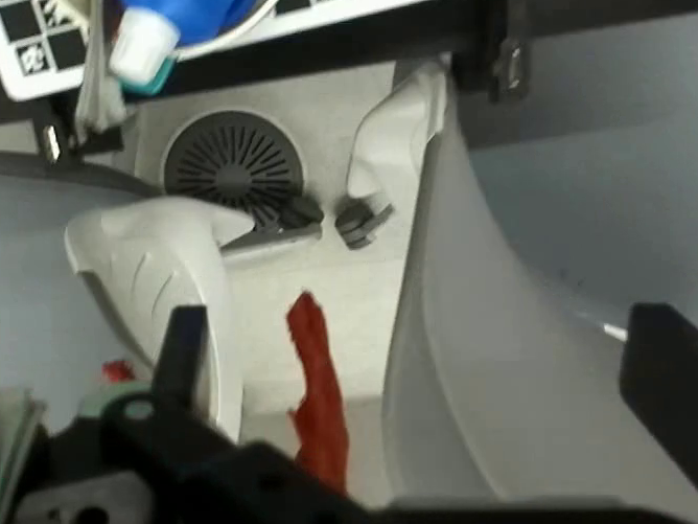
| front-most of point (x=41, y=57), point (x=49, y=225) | point (x=41, y=57) |
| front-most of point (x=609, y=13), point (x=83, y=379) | point (x=609, y=13) |
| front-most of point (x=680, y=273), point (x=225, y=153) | point (x=680, y=273) |
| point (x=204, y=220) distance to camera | 761 mm |
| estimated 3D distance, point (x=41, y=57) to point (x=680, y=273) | 628 mm |
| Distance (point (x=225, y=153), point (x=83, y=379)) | 486 mm |
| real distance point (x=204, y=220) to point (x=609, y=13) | 438 mm |
